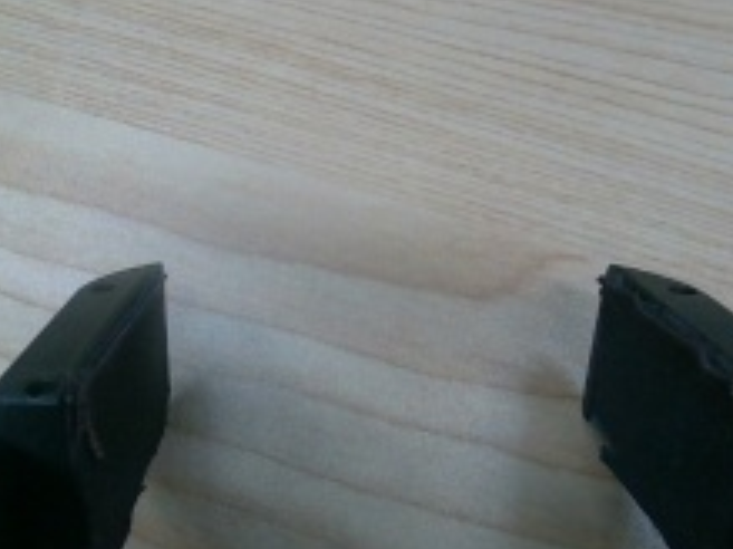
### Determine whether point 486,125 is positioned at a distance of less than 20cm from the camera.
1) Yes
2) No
1

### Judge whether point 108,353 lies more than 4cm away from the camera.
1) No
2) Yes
2

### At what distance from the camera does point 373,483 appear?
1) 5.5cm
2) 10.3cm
2

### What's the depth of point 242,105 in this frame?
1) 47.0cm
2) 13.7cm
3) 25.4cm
2

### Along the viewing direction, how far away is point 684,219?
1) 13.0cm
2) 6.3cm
1

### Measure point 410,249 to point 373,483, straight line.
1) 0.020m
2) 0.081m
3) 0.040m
3

